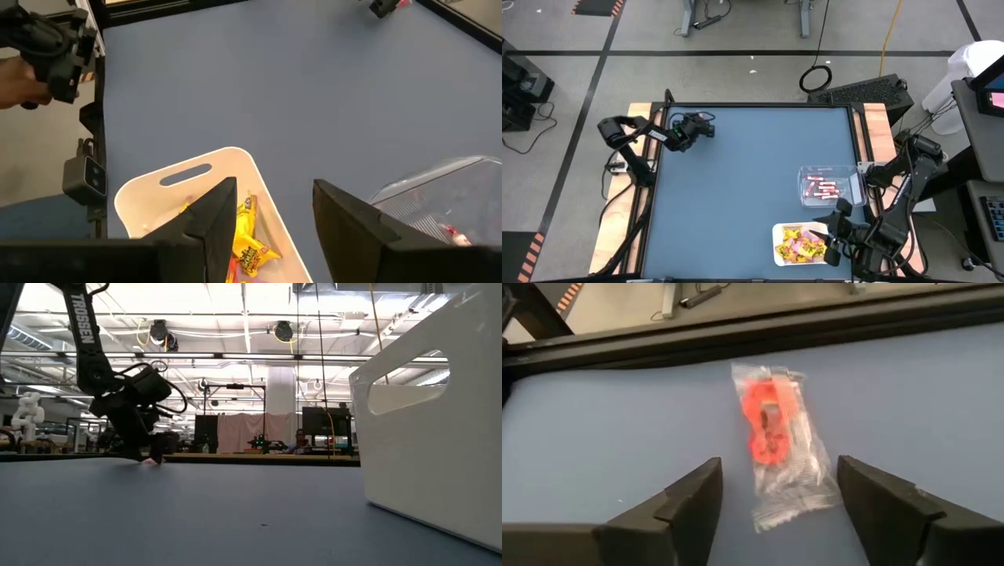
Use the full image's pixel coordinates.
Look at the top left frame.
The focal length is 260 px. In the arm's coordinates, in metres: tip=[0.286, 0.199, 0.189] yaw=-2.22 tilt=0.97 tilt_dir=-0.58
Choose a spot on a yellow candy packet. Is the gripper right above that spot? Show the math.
Yellow candy packet: pixel (250, 255)
Going straight down, the gripper lands at: (280, 260)
Gap right in the picture ~ -0.031 m
Gap up in the picture ~ 0.006 m
Picture right, in the arm's axes = (cos(yaw), sin(yaw)) = (cos(-2.22), sin(-2.22)) = (-0.605, -0.797)
Picture up, in the arm's axes = (-sin(yaw), cos(yaw)) = (0.797, -0.605)
Move = gap right * picture right + gap up * picture up = -0.031 * (-0.605, -0.797) + 0.006 * (0.797, -0.605) = (0.024, 0.021) m
Goal = tip + move = (0.286, 0.199) + (0.024, 0.021) = (0.310, 0.220) m
Distance to move = sqrt(0.024**2 + 0.021**2) = 0.032 m
Lined up (within 0.02 m)? 0.032 >= 0.02, so no
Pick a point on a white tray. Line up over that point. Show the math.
White tray: pixel (148, 192)
Going straight down, the gripper lands at: (280, 260)
Gap right in the picture ~ -0.136 m
Gap up in the picture ~ 0.061 m
Picture right, in the arm's axes = (cos(yaw), sin(yaw)) = (cos(-2.22), sin(-2.22)) = (-0.605, -0.797)
Picture up, in the arm's axes = (-sin(yaw), cos(yaw)) = (0.797, -0.605)
Move = gap right * picture right + gap up * picture up = -0.136 * (-0.605, -0.797) + 0.061 * (0.797, -0.605) = (0.131, 0.071) m
Goal = tip + move = (0.286, 0.199) + (0.131, 0.071) = (0.417, 0.270) m
Distance to move = sqrt(0.131**2 + 0.071**2) = 0.149 m
Lined up to begin with (within 0.02 m)? 0.149 >= 0.02, so no
